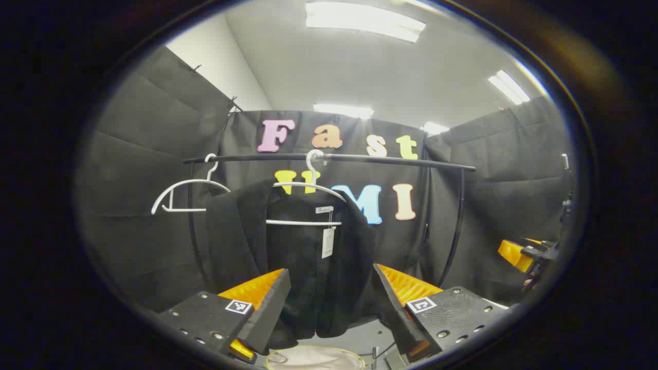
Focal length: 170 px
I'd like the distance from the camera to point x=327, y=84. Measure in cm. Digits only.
252.4
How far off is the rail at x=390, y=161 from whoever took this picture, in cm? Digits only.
40.5
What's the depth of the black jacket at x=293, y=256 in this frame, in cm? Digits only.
38.3
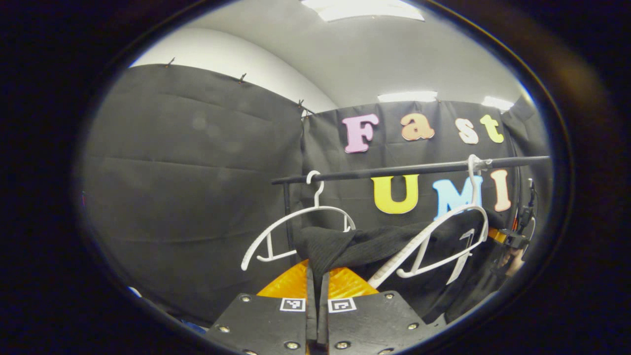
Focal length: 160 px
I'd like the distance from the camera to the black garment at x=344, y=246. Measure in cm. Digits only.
12.1
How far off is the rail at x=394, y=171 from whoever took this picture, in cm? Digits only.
27.3
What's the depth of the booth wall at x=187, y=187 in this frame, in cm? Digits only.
53.8
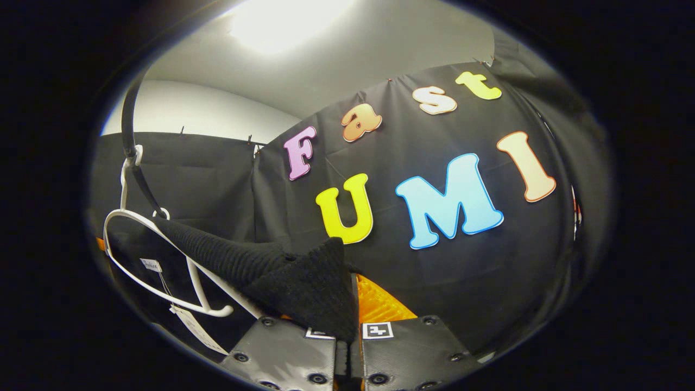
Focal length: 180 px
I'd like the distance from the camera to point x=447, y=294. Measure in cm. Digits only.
44.2
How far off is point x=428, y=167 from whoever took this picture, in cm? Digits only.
59.2
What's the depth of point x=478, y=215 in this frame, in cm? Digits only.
45.3
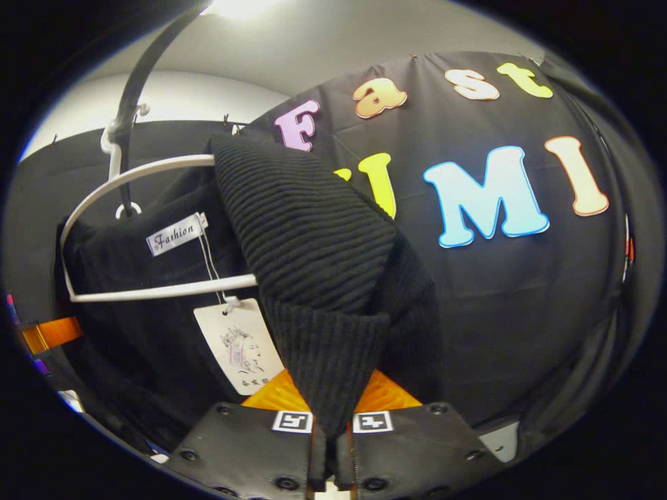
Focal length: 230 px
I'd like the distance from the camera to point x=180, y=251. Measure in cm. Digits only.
11.9
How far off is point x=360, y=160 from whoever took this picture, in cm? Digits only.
78.3
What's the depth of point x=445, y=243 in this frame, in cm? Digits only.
62.2
